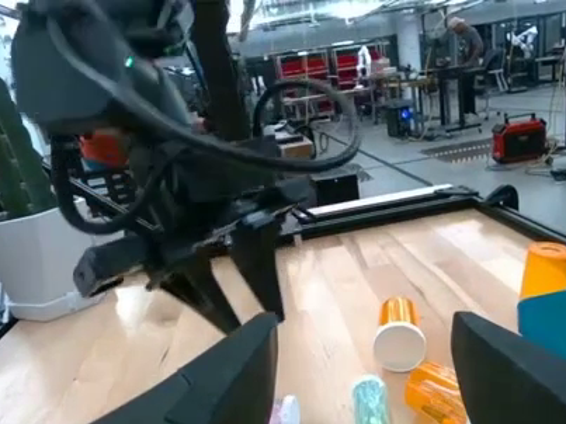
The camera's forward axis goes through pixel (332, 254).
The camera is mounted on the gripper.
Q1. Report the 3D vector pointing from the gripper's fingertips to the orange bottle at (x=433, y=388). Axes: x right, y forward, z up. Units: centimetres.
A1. [6.3, 21.3, -7.8]

